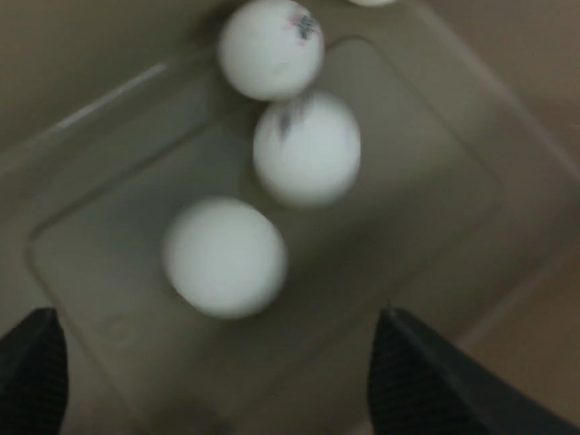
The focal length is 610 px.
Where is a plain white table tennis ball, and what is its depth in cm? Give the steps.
Pixel: (271, 42)
Edge pixels: (233, 86), (309, 11)
Apparent size = sqrt((309 - 233)**2 + (86 - 11)**2) = 107 px
Real size ~ 4.1 cm
Depth = focal length * real size / apparent size = 610 * 4.1 / 107 = 23.4 cm
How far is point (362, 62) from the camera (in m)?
0.277
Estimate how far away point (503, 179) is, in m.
0.259
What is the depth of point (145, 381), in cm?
21.6
